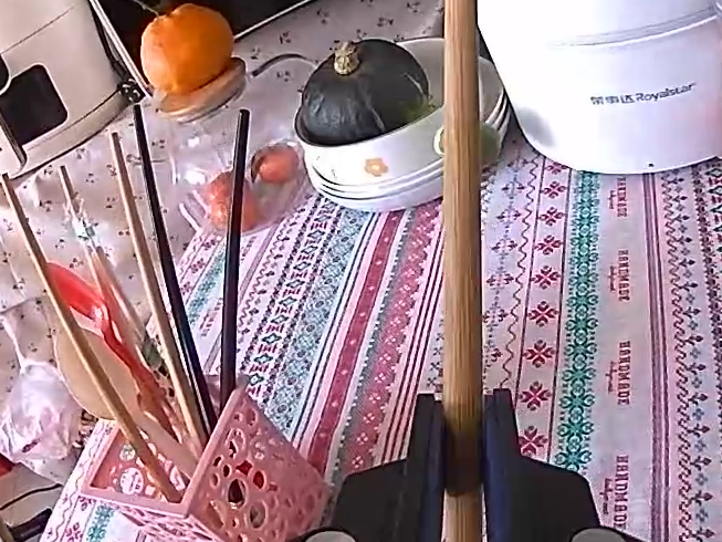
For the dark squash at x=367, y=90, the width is 0.10 metres.
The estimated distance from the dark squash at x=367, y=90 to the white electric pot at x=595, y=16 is 0.19 metres.
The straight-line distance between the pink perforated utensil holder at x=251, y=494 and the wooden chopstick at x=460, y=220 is 0.22 metres.
